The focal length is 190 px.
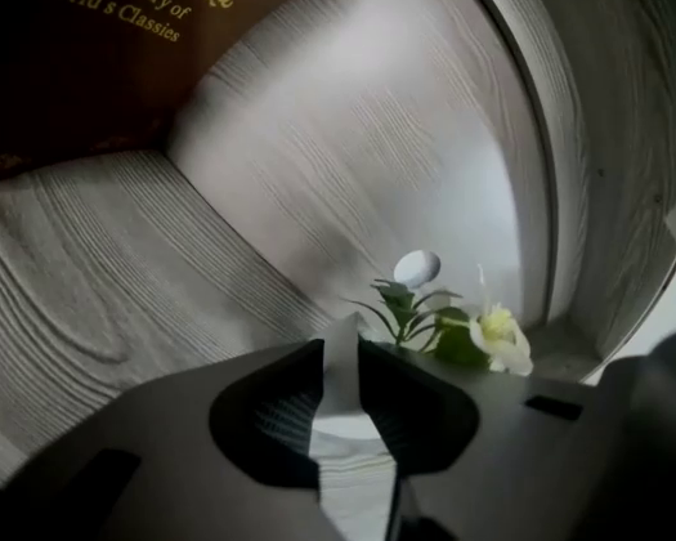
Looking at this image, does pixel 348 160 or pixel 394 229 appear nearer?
pixel 348 160

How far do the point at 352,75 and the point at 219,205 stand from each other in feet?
0.465

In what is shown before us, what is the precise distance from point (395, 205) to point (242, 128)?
0.427ft

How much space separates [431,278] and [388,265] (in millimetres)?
53

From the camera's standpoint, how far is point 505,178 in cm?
12.4

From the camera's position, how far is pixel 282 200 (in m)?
0.144

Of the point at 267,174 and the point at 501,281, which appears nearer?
the point at 267,174

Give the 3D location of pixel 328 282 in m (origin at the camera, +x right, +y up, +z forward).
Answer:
(-0.009, -0.013, 0.197)

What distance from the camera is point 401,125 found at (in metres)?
0.108

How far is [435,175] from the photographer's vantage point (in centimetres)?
12.9

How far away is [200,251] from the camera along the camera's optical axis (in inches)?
5.16

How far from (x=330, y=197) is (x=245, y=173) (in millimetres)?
69

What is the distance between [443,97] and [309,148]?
0.335ft

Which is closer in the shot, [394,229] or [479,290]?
[394,229]

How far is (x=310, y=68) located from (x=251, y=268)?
158 millimetres

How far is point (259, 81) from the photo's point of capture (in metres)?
0.089

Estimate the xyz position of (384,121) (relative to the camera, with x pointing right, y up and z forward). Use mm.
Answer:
(32, 100, 107)

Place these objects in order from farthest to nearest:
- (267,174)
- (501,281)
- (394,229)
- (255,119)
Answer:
(501,281) > (394,229) > (267,174) > (255,119)

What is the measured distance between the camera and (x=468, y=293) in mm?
208

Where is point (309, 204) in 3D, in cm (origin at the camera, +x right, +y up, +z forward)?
(-2.2, 5.2, 14.6)

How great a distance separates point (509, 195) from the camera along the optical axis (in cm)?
13.3

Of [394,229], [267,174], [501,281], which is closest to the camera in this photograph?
[267,174]

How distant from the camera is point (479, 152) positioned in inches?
4.50
